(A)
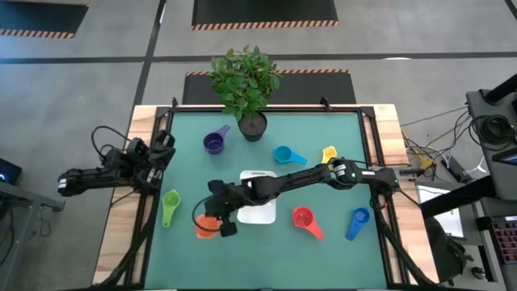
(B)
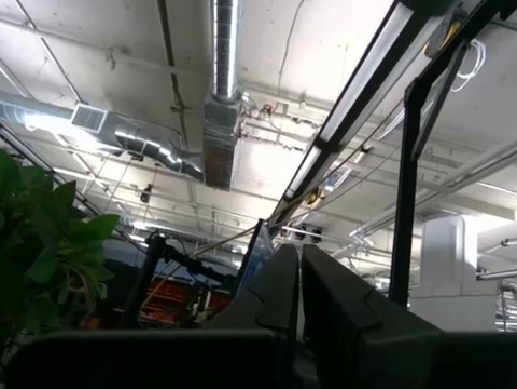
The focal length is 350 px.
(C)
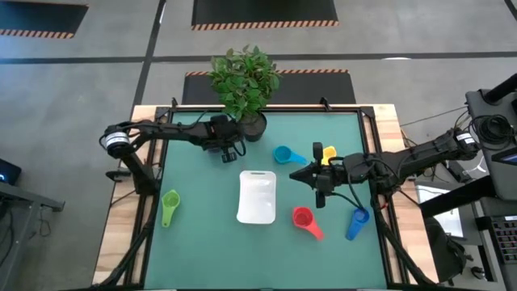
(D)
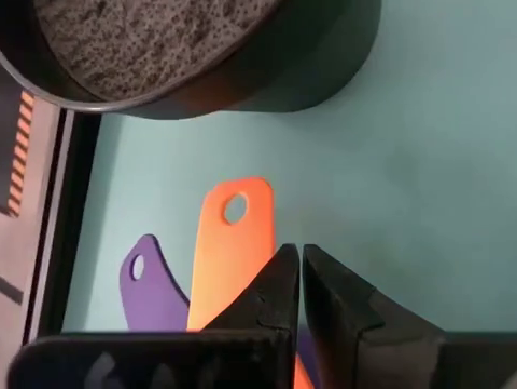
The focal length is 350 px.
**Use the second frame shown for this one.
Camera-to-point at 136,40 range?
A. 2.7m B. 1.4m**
A

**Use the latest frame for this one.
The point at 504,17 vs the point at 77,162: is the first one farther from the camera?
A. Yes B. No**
B

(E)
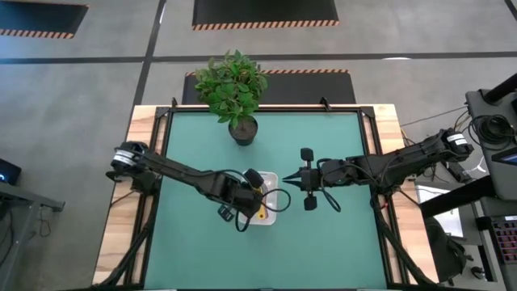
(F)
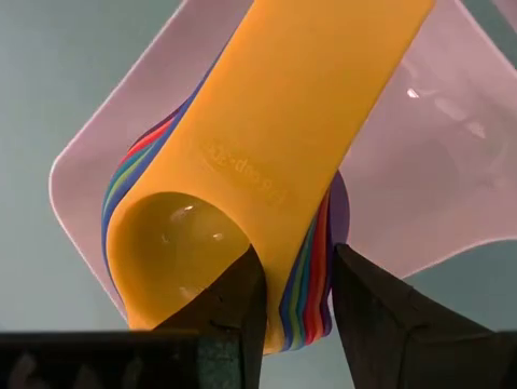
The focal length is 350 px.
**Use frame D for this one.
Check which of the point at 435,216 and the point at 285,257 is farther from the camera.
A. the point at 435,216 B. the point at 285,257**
A

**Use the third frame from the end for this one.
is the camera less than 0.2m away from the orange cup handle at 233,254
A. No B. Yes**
B

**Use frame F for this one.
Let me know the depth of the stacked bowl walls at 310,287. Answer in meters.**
0.1m.

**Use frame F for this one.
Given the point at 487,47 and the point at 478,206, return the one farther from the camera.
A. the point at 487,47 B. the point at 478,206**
B

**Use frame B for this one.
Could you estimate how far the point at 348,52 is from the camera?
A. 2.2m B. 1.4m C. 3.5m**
A

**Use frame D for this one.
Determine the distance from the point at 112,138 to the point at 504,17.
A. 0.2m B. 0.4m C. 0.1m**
A

